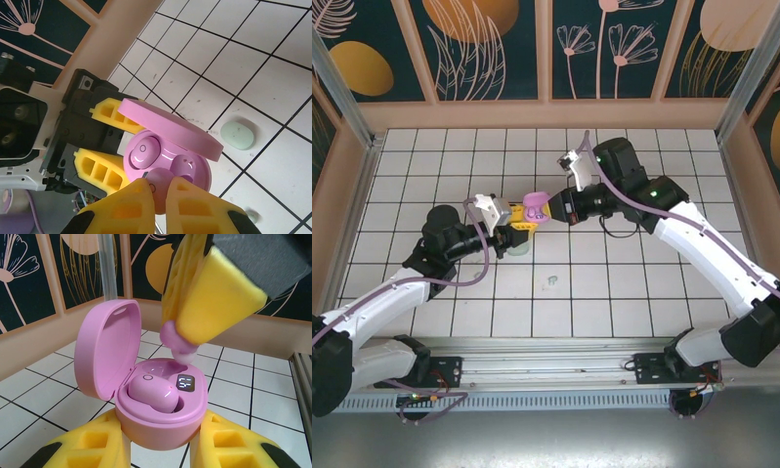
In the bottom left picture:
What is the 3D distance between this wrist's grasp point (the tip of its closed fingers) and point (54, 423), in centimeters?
38.0

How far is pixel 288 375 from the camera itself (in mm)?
534

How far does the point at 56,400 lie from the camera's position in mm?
447

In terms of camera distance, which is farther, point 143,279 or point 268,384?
point 143,279

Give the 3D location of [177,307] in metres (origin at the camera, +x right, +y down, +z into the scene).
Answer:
(0.011, -0.022, 0.096)

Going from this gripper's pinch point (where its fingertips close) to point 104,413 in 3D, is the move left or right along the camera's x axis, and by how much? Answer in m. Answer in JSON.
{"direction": "left", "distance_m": 0.023}

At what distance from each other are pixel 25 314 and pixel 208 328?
0.603 meters

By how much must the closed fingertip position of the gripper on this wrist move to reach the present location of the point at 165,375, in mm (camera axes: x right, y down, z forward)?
(4, -20, 16)

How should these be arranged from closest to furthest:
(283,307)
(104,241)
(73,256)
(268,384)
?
(268,384)
(283,307)
(73,256)
(104,241)

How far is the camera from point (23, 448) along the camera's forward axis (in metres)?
0.344

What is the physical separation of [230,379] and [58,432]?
42.7cm

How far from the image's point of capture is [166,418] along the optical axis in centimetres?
6.7

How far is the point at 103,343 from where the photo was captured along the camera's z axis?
8.7 cm

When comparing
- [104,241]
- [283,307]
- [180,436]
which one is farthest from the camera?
[104,241]

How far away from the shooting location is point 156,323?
2.701 feet

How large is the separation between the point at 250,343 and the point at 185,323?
694mm

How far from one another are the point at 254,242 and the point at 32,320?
24.75 inches

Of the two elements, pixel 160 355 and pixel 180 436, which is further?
pixel 160 355

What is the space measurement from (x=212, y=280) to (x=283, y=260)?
0.109 feet

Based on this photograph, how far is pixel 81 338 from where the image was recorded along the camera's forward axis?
0.065m

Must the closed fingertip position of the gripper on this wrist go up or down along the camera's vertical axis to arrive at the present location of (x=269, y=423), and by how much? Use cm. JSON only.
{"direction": "down", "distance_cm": 11.3}

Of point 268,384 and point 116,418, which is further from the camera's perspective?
point 268,384

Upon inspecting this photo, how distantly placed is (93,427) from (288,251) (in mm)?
108

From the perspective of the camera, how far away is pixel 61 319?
0.653 metres

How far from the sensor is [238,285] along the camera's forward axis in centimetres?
7.6

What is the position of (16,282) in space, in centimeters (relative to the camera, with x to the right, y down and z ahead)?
(-36.3, -18.3, 50.1)

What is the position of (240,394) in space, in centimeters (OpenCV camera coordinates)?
(20.8, 10.3, 47.0)
